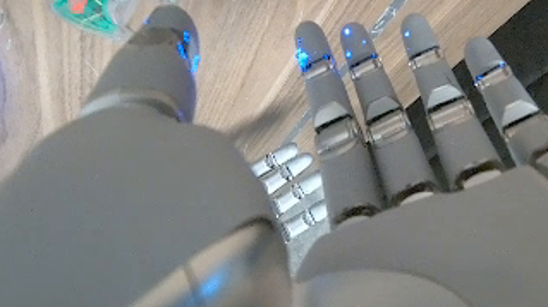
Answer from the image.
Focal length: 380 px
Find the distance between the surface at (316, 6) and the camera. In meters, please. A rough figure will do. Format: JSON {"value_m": 0.28}
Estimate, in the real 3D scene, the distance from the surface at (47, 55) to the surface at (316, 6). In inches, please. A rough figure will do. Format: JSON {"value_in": 7}
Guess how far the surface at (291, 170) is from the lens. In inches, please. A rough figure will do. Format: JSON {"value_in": 15}
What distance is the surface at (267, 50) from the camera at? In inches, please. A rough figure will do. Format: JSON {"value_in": 12}
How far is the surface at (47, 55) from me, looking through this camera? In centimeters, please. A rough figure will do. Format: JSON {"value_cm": 24}
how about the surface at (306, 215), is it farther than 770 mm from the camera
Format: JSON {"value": false}
